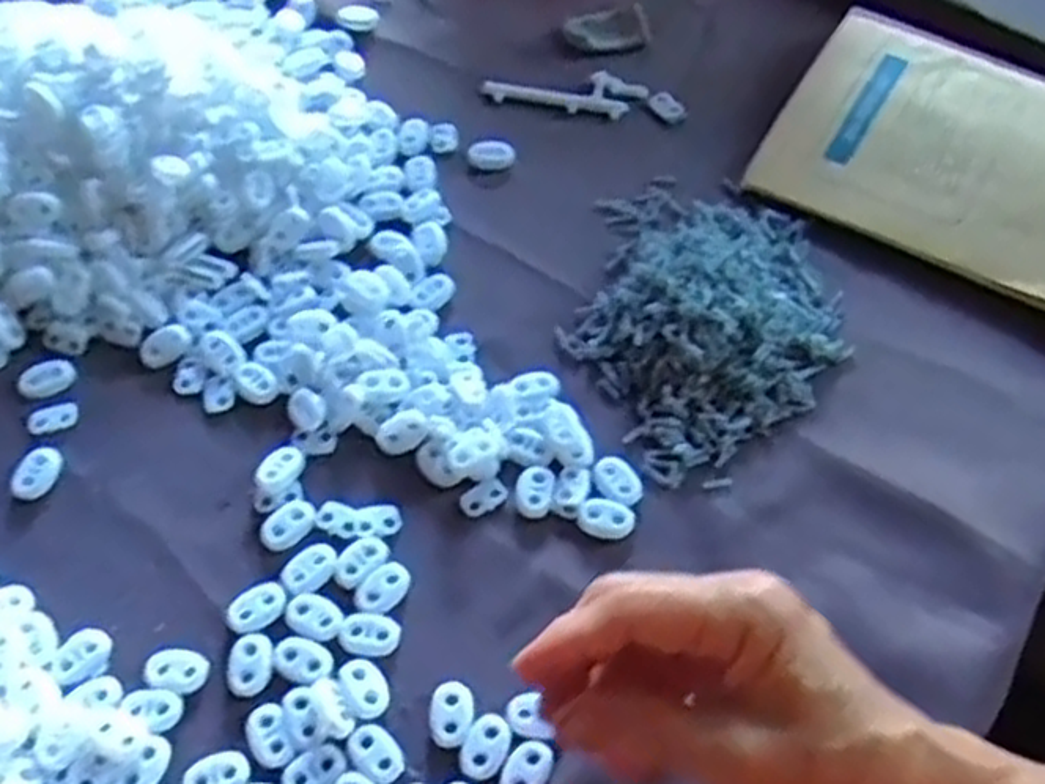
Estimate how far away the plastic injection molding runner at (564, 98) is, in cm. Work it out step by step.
Edge pixels: (487, 80), (638, 99)
Physical size ~ 8.1 cm
Size in pixels = sqrt((638 - 487)**2 + (99 - 80)**2) = 152 px
Focal length ~ 1050 px
Distance = focal length * physical size / size in pixels = 1050 * 8.1 / 152 = 56.0 cm
